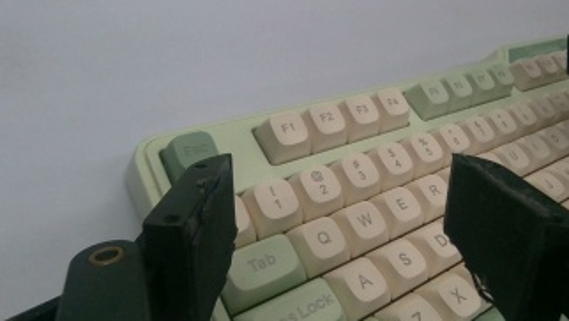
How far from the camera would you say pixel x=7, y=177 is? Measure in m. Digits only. 0.159
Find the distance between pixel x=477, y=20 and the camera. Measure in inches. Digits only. 13.8
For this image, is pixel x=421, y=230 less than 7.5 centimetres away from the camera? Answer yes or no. no
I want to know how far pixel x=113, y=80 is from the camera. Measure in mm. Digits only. 207
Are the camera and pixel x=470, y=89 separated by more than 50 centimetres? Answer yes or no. no
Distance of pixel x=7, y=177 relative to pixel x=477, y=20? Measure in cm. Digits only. 37.4
